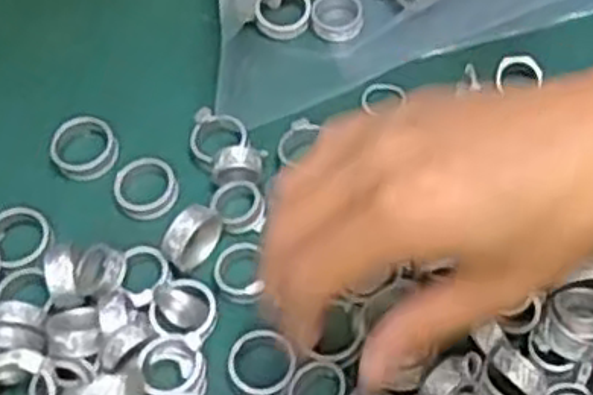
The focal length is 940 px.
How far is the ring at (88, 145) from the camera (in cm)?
42.4
